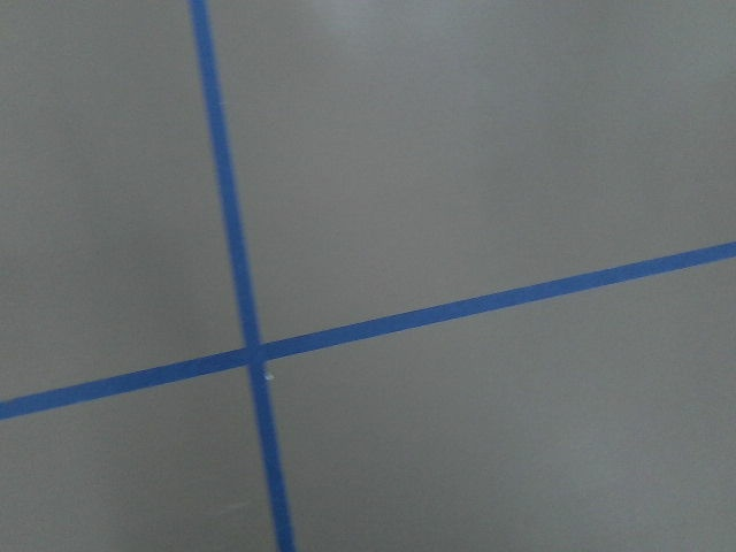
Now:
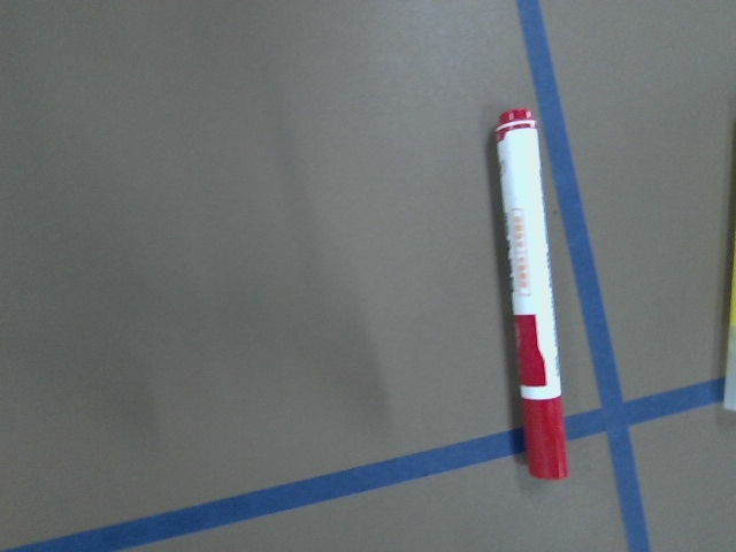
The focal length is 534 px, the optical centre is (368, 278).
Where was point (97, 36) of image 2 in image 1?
out of view
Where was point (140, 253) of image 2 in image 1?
[593, 108]
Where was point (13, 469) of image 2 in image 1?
[527, 233]
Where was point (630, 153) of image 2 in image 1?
out of view
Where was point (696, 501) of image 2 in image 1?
out of view
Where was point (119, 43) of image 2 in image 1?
out of view
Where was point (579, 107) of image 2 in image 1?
out of view
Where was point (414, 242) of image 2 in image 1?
out of view
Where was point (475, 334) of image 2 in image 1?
out of view
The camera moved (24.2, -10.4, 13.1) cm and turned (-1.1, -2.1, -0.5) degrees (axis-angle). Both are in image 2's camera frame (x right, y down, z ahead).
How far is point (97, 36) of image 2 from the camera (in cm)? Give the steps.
Same point in image 1: out of view, so can't triangulate
Depth by eye ≈ 20.2 cm
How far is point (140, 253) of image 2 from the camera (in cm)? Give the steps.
Same point in image 1: (593, 108)
Lens distortion: small
Without the rotation = (593, 108) rotated by (1.1, 2.1, 0.5) degrees = (620, 96)
Shift in x = 620 - 140 = 480 px
Pixels from centre = 620 - 368 = 252 px
Depth = (focal length · move right - pixels from centre · move ahead) / shift = (534 · 24.2 - 252 · 13.1) / 480 = (12922.8 - 3301.2) / 480 = 9621.6 / 480 = 20.0 cm
